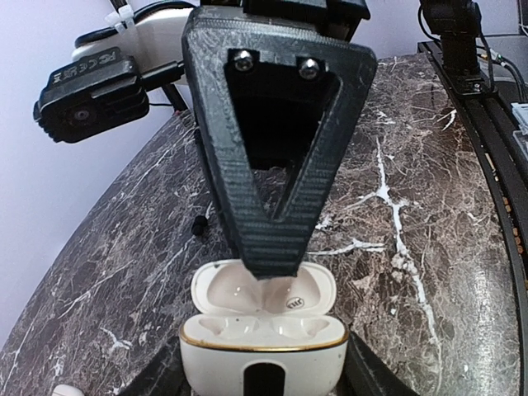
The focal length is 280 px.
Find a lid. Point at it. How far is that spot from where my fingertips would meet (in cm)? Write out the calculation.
Where the fingertips would meet: pixel (264, 349), depth: about 9.2 cm
Lid: pixel (224, 289), depth: about 9.8 cm
Forward = object depth - fingertip depth = 9.8 - 9.2 = 0.6 cm
Right of the fingertips: about -1.4 cm
Down from the fingertips: about -2.2 cm
Total distance = sqrt(forward^2 + right^2 + down^2) = sqrt(0.6^2 + (-1.4)^2 + (-2.2)^2) = 2.7 cm
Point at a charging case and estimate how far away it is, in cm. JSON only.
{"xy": [270, 325], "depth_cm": 8.2}
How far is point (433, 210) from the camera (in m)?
0.225
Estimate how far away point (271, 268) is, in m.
0.076
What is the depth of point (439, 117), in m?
0.310
